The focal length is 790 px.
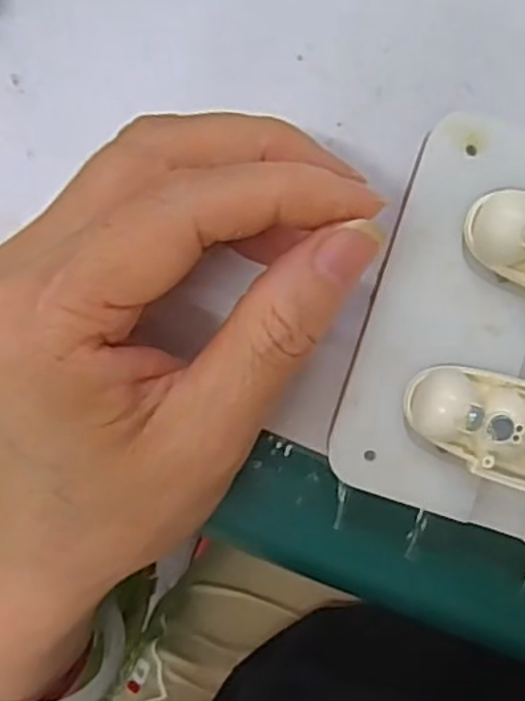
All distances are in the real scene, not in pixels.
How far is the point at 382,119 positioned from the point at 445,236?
0.040 metres

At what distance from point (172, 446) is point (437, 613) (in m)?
0.110

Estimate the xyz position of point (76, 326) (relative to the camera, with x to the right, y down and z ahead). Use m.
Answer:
(-0.035, -0.004, 0.157)

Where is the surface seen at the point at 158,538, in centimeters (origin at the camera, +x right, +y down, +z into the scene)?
(-2.3, 4.3, 18.2)

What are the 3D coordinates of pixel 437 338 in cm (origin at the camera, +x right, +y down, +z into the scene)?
(4.5, -0.3, 19.8)

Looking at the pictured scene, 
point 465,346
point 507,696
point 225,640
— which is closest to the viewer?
point 465,346

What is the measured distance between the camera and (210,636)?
0.408 m

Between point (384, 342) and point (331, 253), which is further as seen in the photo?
point (384, 342)

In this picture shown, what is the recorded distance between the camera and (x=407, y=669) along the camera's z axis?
0.320 m

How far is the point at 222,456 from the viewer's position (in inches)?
6.77

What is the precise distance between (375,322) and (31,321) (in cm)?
8.5

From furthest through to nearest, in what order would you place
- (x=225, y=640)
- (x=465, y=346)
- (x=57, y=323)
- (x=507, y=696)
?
(x=225, y=640)
(x=507, y=696)
(x=465, y=346)
(x=57, y=323)

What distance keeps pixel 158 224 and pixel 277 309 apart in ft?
0.095

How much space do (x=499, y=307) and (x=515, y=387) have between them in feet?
0.068

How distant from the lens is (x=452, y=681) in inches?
12.17

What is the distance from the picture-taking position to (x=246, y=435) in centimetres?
17.2

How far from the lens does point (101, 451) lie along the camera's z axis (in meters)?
0.167

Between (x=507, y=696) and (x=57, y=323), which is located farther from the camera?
(x=507, y=696)

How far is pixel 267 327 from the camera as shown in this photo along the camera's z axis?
0.542 feet

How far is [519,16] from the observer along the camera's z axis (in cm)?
21.0

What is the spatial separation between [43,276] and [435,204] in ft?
0.316

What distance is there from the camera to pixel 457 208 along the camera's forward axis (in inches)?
7.69
